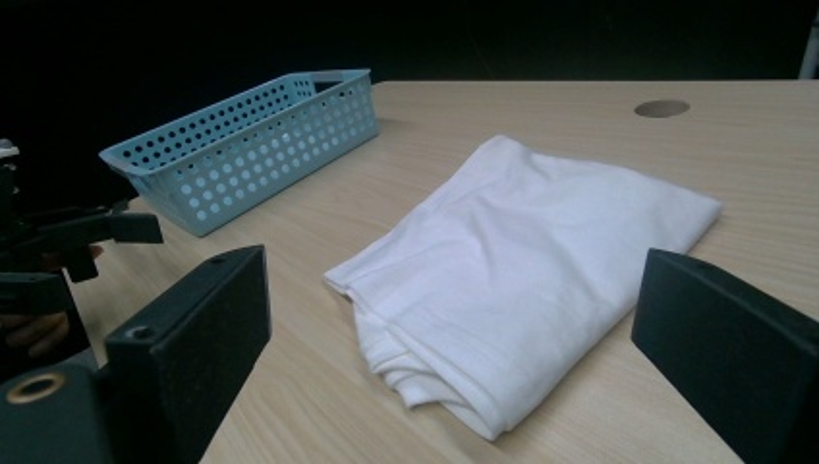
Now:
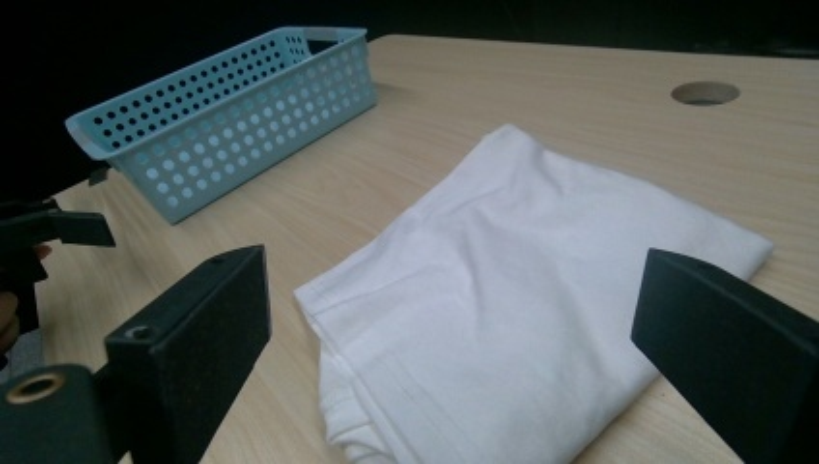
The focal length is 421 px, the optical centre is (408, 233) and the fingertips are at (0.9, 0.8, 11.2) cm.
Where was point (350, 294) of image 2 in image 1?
[377, 267]
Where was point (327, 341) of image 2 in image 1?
[360, 303]
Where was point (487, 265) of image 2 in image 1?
[493, 233]
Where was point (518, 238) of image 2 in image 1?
[517, 214]
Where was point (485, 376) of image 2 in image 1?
[501, 307]
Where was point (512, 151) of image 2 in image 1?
[505, 154]
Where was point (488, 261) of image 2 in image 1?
[493, 230]
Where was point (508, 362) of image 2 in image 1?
[519, 296]
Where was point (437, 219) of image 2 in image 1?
[447, 207]
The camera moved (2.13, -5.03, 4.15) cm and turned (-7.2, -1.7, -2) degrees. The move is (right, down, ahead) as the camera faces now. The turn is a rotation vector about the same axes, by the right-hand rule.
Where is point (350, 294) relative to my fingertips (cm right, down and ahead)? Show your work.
In image 1: (377, 267)
Lens distortion: small
With the camera's turn undone = (377, 267) rotated by (7.2, 1.7, 2) degrees = (389, 213)
Shift in y = 213 − 294 = -81 px
Pixels from centre = 213 − 233 = -20 px
Depth = (focal length × move down − pixels from centre × move ahead) / shift = (421 × (-5.03) − (-20) × 4.15) / (-81) = (-2117.63 − (-83)) / (-81) = -2034.63 / (-81) = 25.1 cm
Right of the camera = (x − centre x) × depth / focal length = (350 − 408) × 25.1 / 421 = -3.5 cm
Down from the camera = (y − centre y) × depth / focal length = (294 − 233) × 25.1 / 421 = 3.6 cm
From the fingertips = (right, down, depth) − fingertips = (-3.5, 3.6, 25.1) − (0.9, 0.8, 11.2) = (-4.4, 2.8, 13.9) cm
If I closed now, would that point be between the fingertips? no
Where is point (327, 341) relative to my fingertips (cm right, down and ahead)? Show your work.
In image 1: (360, 303)
Lens distortion: small
With the camera's turn undone = (360, 303) rotated by (7.2, 1.7, 2) degrees = (372, 248)
Shift in y = 248 − 341 = -93 px
Pixels from centre = 248 − 233 = 15 px
Depth = (focal length × move down − pixels from centre × move ahead) / shift = (421 × (-5.03) − 15 × 4.15) / (-93) = (-2117.63 − 62.25) / (-93) = -2179.88 / (-93) = 23.4 cm
Right of the camera = (x − centre x) × depth / focal length = (327 − 408) × 23.4 / 421 = -4.5 cm
Down from the camera = (y − centre y) × depth / focal length = (341 − 233) × 23.4 / 421 = 6.0 cm
From the fingertips = (right, down, depth) − fingertips = (-4.5, 6.0, 23.4) − (0.9, 0.8, 11.2) = (-5.4, 5.2, 12.2) cm
If I closed now, would that point be between the fingertips? no
